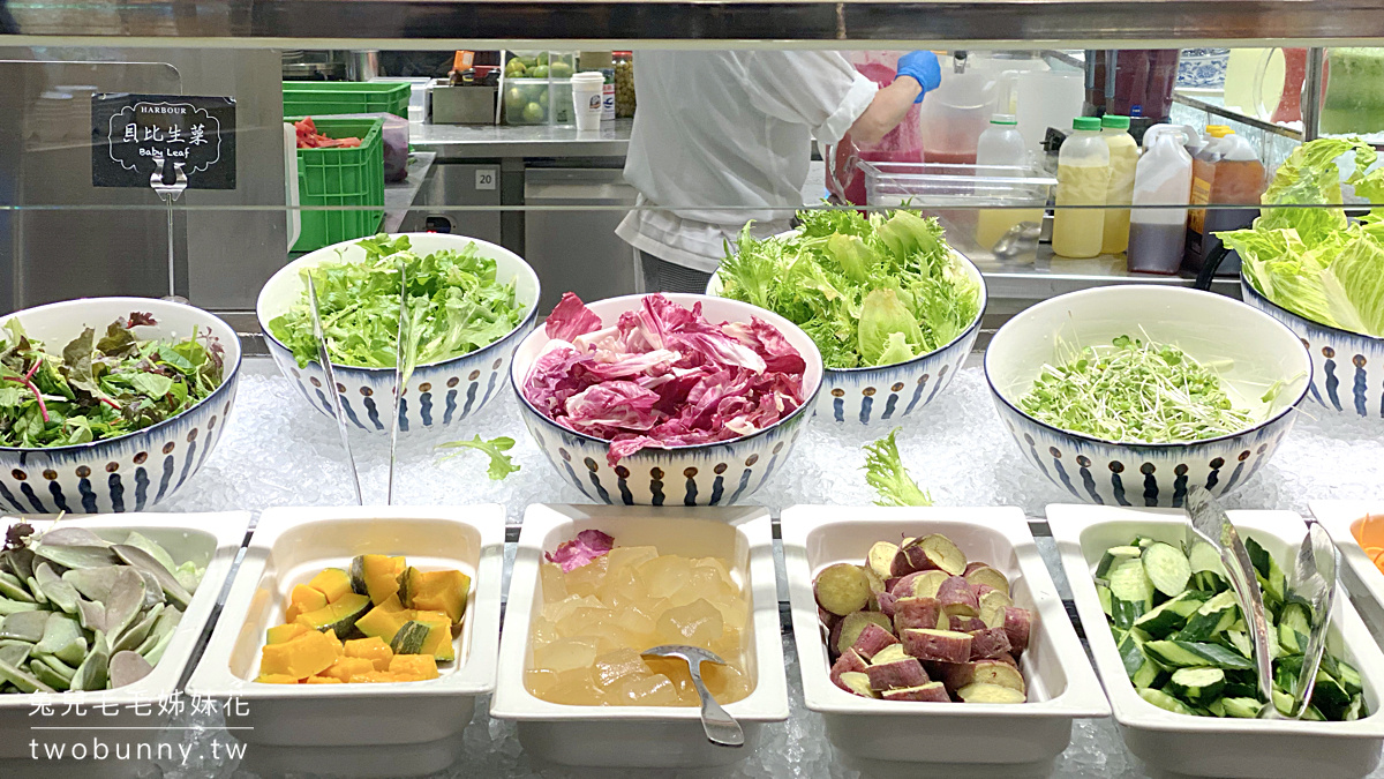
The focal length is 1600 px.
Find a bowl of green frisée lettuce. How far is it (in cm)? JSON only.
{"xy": [865, 304], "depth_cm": 161.4}
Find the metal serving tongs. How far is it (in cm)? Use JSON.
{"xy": [399, 371], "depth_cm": 150.9}
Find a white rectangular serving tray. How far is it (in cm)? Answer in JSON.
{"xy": [361, 703], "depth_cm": 123.5}
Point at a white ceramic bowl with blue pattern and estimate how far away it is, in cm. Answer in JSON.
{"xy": [1155, 323], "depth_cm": 165.4}
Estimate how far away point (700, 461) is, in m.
1.40
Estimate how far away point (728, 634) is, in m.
1.34
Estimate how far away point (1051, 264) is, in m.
1.71
